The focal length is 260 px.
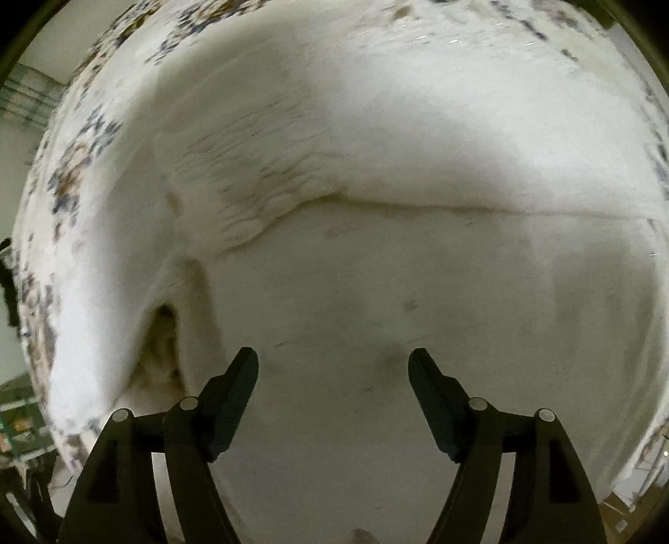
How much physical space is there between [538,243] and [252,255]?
15.5 cm

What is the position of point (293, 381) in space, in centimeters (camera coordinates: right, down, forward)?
(-2.2, 4.9, 12.0)

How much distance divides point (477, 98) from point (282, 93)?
0.125 m

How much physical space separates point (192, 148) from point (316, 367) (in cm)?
15.7

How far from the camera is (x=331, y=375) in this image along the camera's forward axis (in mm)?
118

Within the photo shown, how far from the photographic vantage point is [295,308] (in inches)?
4.84

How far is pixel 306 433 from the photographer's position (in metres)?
0.118

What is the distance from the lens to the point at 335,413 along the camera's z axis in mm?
116

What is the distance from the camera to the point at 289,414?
11.9cm

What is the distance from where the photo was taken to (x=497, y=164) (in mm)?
113

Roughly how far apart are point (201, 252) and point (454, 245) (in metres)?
0.137

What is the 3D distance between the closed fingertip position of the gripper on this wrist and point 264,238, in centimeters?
7.2

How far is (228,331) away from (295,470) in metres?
0.088

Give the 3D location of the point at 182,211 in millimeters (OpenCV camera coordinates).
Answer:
(-97, -44, 135)

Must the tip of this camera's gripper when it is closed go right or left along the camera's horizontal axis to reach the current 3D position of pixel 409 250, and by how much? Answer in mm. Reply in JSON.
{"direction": "right", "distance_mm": 32}

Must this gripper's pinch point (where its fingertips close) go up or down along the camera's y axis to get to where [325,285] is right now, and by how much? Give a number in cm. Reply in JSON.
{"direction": "up", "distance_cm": 3.5}

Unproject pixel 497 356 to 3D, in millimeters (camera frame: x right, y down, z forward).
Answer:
(80, 37, 108)

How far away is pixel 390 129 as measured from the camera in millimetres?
121

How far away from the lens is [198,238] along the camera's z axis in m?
0.133

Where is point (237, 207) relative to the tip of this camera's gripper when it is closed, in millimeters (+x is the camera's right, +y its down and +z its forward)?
(-57, -78, 1)

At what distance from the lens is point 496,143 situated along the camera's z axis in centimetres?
11.3
